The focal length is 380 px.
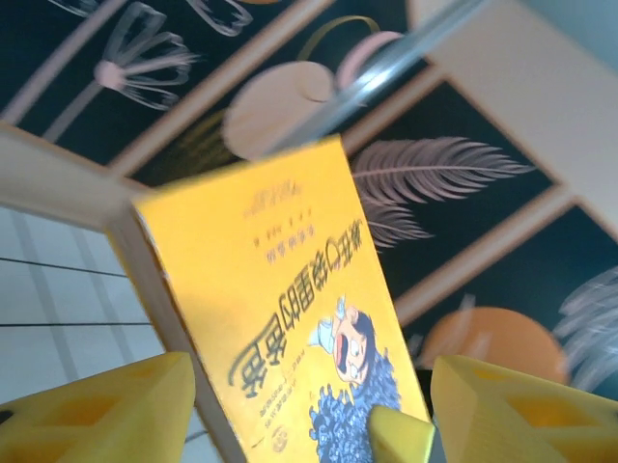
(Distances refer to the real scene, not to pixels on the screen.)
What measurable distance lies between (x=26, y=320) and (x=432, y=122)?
75.7 cm

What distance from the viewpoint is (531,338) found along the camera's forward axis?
64.7cm

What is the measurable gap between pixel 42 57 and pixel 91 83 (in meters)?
0.064

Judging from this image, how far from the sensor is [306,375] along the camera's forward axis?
0.170 m

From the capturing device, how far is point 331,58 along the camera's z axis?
73.1 cm

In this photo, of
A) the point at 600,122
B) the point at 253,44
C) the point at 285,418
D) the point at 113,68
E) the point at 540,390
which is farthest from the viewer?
the point at 600,122

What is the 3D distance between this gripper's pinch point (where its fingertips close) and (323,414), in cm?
9.5

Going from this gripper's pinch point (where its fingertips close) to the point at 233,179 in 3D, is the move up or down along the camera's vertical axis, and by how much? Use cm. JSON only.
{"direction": "up", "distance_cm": 5.6}

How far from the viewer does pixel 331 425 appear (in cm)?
17.9

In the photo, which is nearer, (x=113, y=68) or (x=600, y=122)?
(x=113, y=68)

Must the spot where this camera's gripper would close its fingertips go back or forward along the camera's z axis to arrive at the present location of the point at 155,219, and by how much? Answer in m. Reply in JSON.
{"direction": "forward", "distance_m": 0.029}

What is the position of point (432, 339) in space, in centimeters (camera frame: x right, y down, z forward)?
(23.0, 19.4, 70.0)

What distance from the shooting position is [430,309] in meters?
0.711

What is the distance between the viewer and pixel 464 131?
0.755m

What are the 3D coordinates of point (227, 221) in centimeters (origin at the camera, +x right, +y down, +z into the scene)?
(-3.0, -0.5, 14.5)

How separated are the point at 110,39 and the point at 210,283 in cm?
48.2

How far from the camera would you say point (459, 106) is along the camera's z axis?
0.769m

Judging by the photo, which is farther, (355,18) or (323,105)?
(323,105)

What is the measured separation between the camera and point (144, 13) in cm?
47.6

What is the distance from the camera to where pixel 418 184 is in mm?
765

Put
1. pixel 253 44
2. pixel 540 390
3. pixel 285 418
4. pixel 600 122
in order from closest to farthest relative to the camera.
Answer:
1. pixel 540 390
2. pixel 285 418
3. pixel 253 44
4. pixel 600 122

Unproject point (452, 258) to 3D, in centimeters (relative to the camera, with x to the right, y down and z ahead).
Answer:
(27.3, 4.8, 71.6)

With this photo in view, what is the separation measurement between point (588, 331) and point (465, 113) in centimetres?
45.0

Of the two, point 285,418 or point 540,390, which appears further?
point 285,418

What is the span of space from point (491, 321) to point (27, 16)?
2.582 ft

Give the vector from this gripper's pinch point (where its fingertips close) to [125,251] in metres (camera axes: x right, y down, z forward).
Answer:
(-0.064, -0.028, 0.036)

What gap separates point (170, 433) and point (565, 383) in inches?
28.87
